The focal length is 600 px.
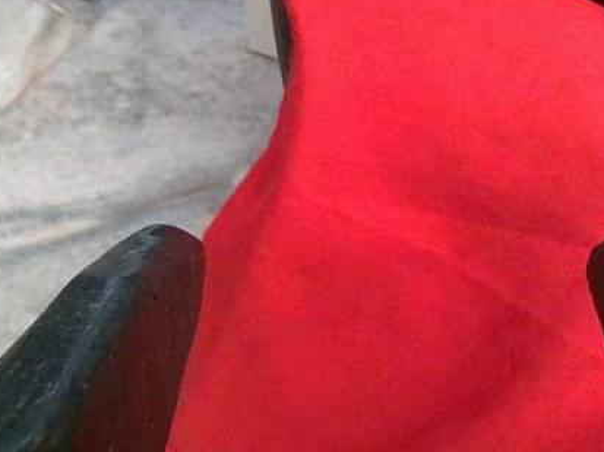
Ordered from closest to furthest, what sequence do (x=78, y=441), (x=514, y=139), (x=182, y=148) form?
(x=78, y=441), (x=514, y=139), (x=182, y=148)

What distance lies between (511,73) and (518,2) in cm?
3.1

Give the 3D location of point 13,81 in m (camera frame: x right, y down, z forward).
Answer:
(-0.371, -0.187, 0.791)

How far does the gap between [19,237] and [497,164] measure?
614mm

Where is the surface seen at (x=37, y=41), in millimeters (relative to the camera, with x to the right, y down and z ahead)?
(-355, -248, 820)

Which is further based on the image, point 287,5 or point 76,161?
point 76,161

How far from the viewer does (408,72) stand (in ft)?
0.757

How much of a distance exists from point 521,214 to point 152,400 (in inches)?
6.90

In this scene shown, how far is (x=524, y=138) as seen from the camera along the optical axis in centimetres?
21.6

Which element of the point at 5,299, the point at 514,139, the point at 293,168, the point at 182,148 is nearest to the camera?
the point at 514,139

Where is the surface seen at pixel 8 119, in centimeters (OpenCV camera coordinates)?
(-36.5, -13.3, 76.4)

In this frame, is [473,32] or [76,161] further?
[76,161]

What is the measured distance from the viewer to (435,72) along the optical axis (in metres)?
0.227

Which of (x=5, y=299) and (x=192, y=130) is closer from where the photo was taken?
(x=5, y=299)

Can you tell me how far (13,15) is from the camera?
841 millimetres

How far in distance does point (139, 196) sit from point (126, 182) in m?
0.027

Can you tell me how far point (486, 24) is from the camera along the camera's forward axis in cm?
22.4

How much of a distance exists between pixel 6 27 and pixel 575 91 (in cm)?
82.7

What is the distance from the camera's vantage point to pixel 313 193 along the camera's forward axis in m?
0.251

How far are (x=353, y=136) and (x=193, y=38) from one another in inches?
25.51

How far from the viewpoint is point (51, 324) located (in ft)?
0.232

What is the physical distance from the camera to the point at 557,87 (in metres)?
0.215

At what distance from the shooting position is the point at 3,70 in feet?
2.617
